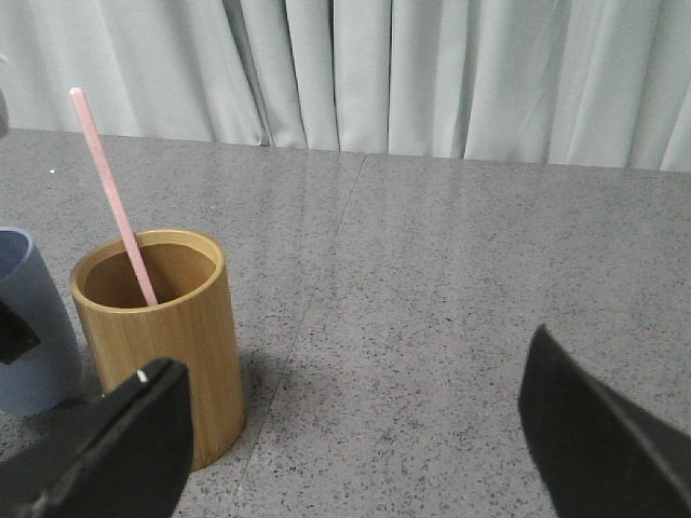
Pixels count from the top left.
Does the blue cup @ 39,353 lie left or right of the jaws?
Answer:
Left
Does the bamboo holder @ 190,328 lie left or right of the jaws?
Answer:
Left
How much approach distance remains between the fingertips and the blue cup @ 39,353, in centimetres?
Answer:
~17.9 centimetres
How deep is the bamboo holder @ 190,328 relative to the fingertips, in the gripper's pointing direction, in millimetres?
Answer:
~149 millimetres
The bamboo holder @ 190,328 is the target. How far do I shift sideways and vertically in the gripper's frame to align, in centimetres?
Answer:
Left 8.4 centimetres and down 6.8 centimetres
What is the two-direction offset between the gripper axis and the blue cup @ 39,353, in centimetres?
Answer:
Left 18.5 centimetres and down 10.1 centimetres
